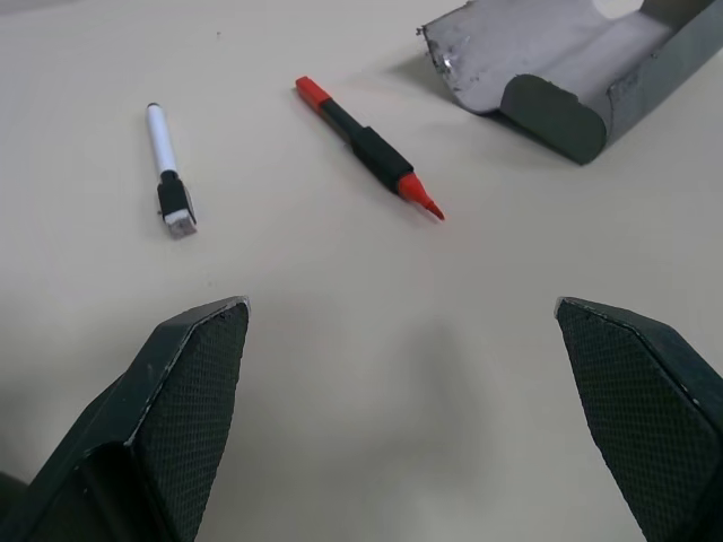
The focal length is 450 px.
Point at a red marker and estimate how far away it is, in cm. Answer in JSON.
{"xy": [377, 155], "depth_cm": 21.4}
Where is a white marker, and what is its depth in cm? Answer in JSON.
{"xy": [176, 209], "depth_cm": 19.7}
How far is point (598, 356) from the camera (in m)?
0.085
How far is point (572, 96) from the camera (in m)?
0.205
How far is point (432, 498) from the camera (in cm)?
11.7
